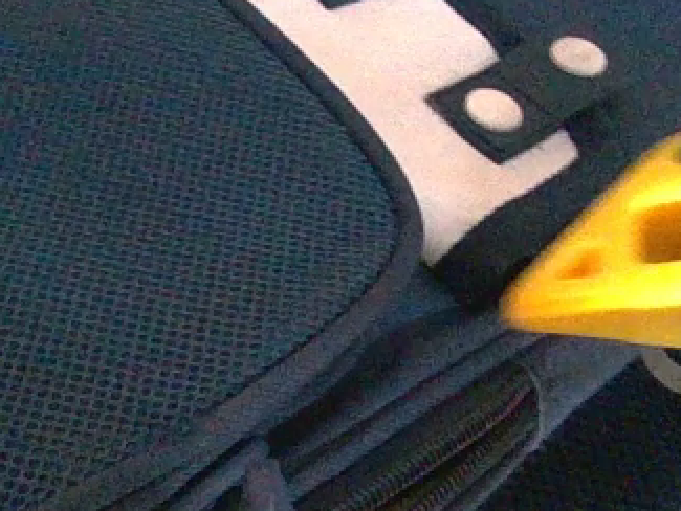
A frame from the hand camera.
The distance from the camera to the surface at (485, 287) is 169 mm.
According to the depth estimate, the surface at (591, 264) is 135 mm from the camera.
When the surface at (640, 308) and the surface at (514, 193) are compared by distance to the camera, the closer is the surface at (640, 308).
